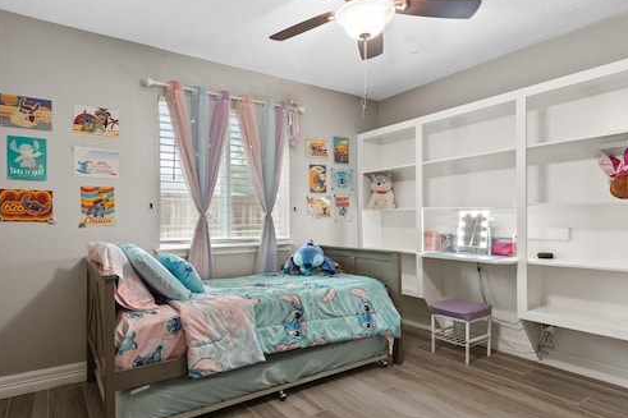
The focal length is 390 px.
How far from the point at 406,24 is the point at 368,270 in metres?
1.88

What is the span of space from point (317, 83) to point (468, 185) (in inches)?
68.9

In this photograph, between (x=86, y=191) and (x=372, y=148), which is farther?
(x=372, y=148)

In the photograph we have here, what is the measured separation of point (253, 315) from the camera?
7.46 feet

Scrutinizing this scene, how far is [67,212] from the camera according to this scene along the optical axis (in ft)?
8.64

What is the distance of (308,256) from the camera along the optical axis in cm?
334

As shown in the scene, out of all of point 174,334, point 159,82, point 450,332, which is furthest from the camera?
point 450,332

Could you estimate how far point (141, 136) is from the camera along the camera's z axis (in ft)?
9.70

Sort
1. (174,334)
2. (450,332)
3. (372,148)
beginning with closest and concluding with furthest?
(174,334) → (450,332) → (372,148)

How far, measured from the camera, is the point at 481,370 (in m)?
2.86

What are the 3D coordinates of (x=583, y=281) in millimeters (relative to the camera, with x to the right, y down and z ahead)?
(1952, 530, 2871)

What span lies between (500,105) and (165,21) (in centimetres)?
256

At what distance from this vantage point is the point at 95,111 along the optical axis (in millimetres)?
2764

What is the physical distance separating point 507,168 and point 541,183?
1.06 ft

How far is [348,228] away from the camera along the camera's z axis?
13.7 ft

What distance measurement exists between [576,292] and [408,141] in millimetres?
2027

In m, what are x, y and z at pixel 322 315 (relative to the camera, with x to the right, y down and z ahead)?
(0.06, 0.71, 2.59)

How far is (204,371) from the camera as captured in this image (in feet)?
6.60

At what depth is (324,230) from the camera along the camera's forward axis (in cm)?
399

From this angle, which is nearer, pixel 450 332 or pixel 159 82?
pixel 159 82

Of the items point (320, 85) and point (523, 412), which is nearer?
point (523, 412)

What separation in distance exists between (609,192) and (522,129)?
70 centimetres

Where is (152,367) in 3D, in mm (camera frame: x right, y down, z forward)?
(-807, 794, 1913)
